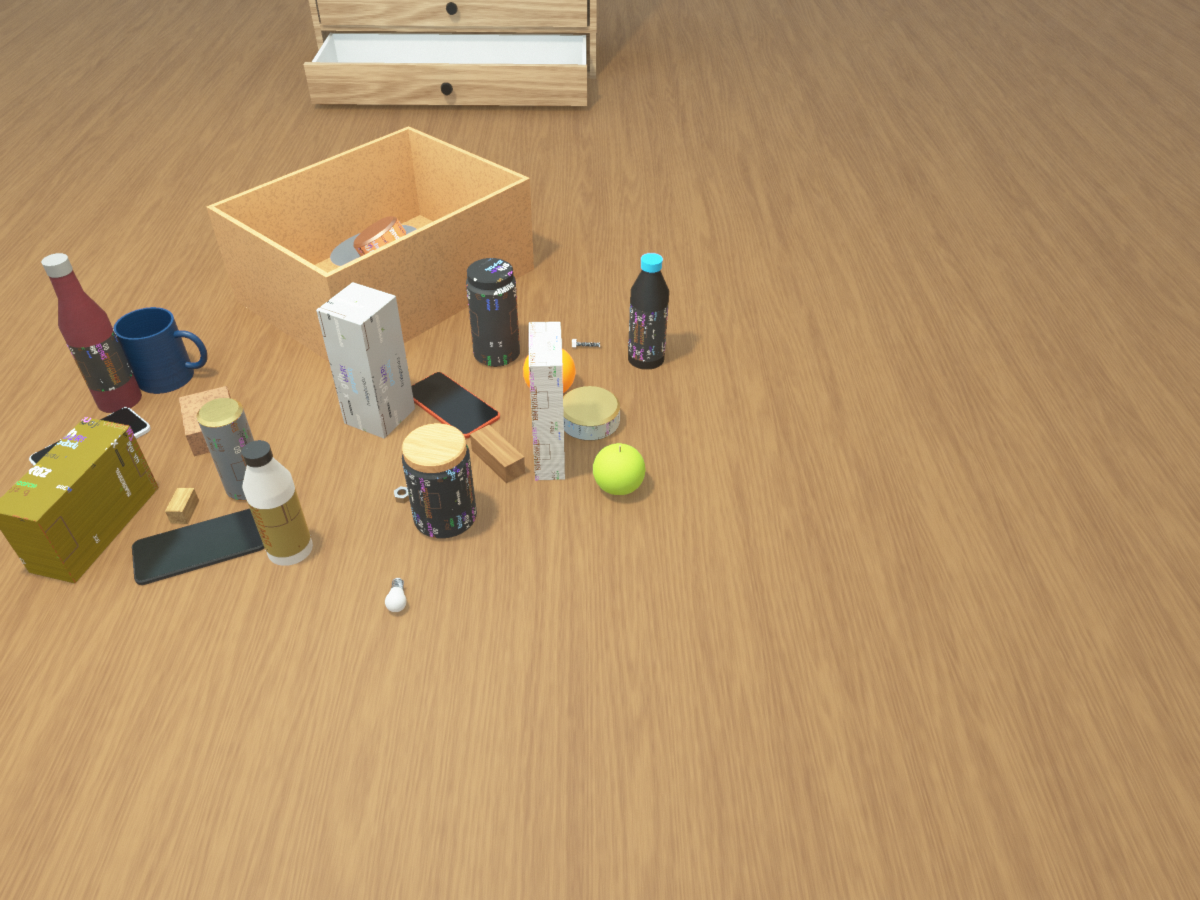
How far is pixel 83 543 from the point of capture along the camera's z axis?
1.038m

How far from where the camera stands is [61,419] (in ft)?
4.100

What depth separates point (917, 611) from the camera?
1023mm

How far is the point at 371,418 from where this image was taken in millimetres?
1211

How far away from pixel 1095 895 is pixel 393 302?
988mm

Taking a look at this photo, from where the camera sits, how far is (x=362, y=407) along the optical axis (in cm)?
120.5

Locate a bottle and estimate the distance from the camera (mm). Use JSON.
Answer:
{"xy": [648, 315], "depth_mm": 1281}

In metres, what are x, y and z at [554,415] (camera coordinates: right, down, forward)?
(-0.056, -0.043, 1.096)

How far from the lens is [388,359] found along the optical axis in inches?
46.26

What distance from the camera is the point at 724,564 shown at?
3.512ft

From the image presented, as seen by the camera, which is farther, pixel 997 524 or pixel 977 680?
pixel 997 524

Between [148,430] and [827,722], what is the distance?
3.174ft

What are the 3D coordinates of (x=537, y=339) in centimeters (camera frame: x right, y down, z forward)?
(-7.6, -13.5, 107.9)

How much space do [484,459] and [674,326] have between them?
424 millimetres

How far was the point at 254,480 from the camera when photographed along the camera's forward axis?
976mm

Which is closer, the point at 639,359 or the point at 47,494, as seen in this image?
the point at 47,494

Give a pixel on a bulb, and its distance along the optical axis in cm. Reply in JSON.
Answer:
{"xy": [396, 596], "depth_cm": 100.1}

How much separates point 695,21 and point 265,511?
211.4 centimetres

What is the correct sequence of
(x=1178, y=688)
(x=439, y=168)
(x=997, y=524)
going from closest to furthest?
(x=1178, y=688) < (x=997, y=524) < (x=439, y=168)
